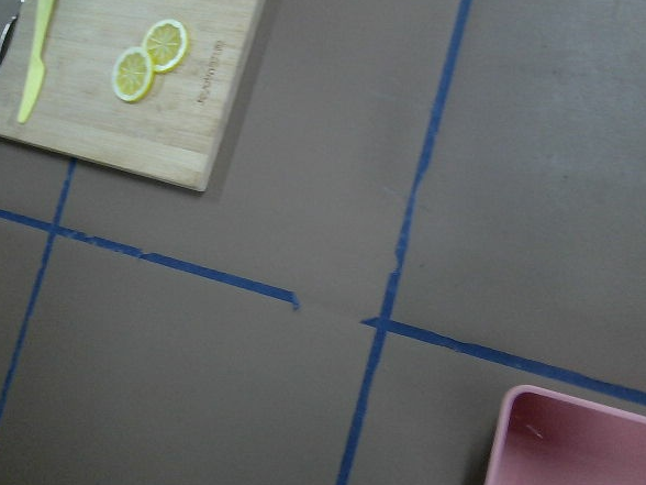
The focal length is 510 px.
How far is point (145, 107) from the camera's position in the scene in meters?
0.551

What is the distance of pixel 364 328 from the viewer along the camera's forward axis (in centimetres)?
45.1

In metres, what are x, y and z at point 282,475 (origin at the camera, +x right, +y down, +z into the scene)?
(-0.036, 0.209, 0.452)

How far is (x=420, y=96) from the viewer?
47.0 cm

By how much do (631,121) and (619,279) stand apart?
129 millimetres

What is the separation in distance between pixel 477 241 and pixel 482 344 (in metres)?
0.087

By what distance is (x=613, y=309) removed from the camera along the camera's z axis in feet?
1.285

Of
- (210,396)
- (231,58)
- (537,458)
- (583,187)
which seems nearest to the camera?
(537,458)

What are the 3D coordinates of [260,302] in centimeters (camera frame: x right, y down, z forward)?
(-6.0, 5.8, 48.7)

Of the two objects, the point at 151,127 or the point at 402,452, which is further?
the point at 151,127

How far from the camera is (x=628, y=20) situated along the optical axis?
1.386ft

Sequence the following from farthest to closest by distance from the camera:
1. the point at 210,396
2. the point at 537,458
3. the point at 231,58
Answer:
the point at 231,58
the point at 210,396
the point at 537,458

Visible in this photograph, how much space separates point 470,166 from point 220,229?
0.249m

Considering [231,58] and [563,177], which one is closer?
[563,177]

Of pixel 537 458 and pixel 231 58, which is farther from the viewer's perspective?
pixel 231 58

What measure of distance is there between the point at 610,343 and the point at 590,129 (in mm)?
174

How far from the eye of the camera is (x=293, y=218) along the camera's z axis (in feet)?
1.609

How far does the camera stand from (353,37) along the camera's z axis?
501mm

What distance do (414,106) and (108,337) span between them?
391mm

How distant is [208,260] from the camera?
0.513 meters

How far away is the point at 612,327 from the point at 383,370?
183mm

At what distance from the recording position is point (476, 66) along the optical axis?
0.458m

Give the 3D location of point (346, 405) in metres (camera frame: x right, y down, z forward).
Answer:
(0.021, 0.143, 0.445)
